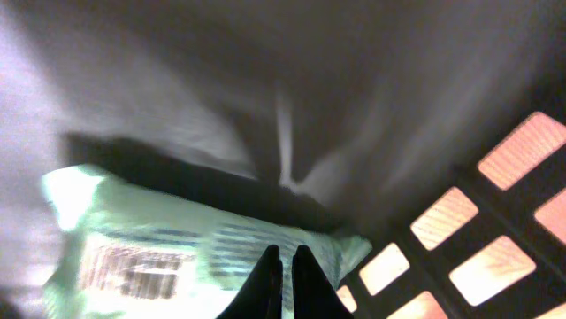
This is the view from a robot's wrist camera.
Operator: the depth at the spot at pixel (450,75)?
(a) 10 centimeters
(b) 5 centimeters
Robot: a
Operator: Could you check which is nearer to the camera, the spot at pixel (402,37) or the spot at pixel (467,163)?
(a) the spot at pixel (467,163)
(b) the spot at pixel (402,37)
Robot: b
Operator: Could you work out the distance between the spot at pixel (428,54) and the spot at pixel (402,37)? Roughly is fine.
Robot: 1 centimeter.
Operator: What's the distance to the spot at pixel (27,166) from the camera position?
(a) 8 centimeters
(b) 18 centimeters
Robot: a
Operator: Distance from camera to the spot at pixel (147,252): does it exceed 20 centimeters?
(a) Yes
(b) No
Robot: b
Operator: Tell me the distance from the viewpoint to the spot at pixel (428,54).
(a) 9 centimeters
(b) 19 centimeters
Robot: a
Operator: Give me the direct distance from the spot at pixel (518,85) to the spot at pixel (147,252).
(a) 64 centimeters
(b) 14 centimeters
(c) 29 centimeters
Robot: b
